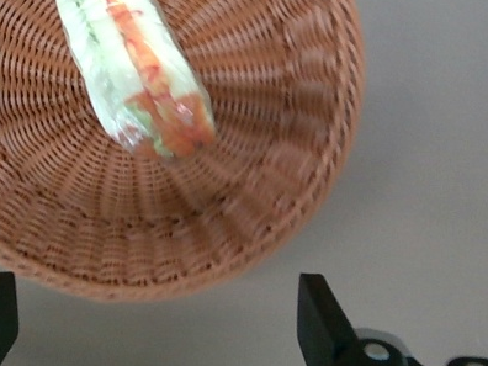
<question>The gripper needs to line up with the basket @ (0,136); what side-to-side move does that take in inches?</question>
<answer>left by 5.1</answer>
<question>Gripper frame: the basket's up/down offset from the tool axis in inches?</question>
<answer>up by 0.6</answer>
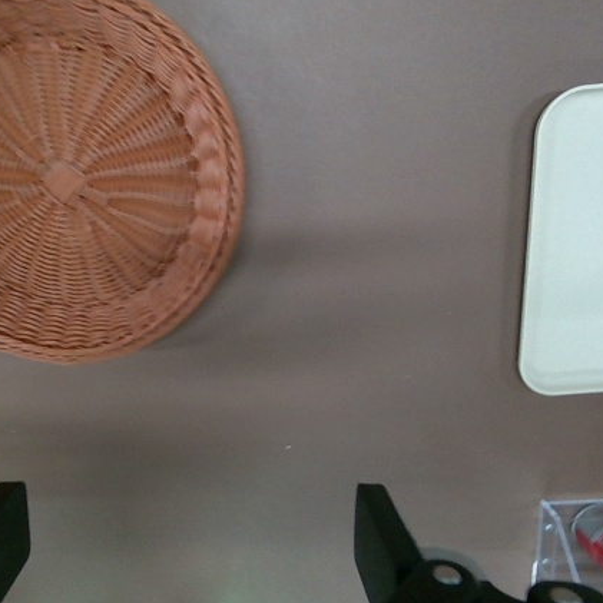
<question>The gripper needs to line up with the basket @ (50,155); what side-to-side move does that take in inches?</question>
<answer>left by 5.4</answer>
<question>Gripper frame: the basket's up/down offset from the tool axis in inches?</question>
<answer>up by 5.2</answer>
